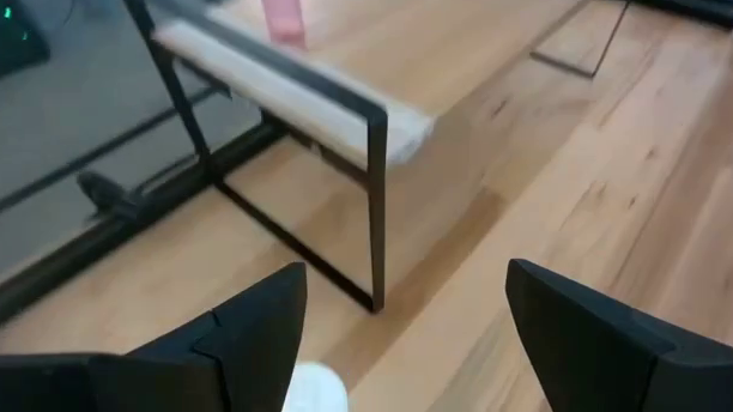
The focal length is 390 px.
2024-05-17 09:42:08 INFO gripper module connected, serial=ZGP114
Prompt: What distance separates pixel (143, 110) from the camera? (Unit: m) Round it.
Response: 1.78

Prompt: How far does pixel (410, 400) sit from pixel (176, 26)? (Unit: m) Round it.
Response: 0.29

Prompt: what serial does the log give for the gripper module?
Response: the log gives the gripper module's serial as ZGP114.

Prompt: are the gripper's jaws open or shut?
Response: they're open

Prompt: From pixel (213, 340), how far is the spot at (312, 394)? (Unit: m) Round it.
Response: 0.15

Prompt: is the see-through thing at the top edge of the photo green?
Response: no, it's pink

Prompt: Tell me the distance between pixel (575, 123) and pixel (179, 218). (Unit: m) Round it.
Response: 0.41

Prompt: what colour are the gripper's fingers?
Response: black

